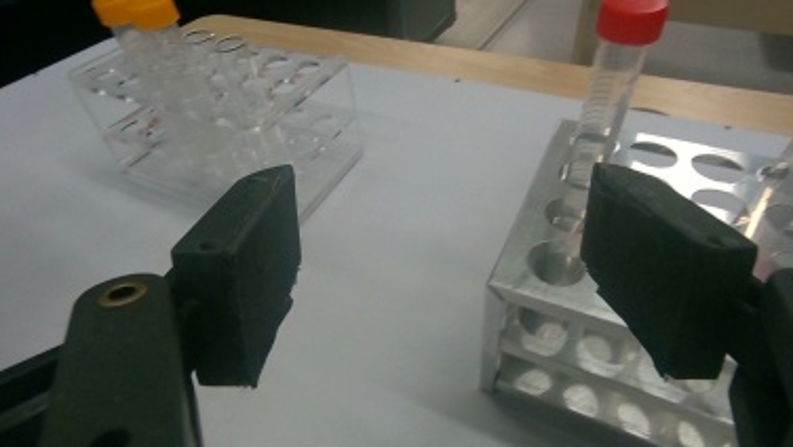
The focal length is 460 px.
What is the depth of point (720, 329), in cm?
7.2
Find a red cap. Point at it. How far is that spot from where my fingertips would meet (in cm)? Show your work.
Where the fingertips would meet: pixel (445, 227), depth: about 11.2 cm
Red cap: pixel (633, 11), depth: about 14.5 cm
Ahead = object depth - fingertip depth = 14.5 - 11.2 = 3.3 cm
Right of the fingertips: about 6.3 cm
Down from the fingertips: about -6.7 cm
Straight-line distance = sqrt(ahead^2 + right^2 + down^2) = sqrt(3.3^2 + 6.3^2 + (-6.7)^2) = 9.8 cm
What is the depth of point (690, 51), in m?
1.882
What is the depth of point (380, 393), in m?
0.195
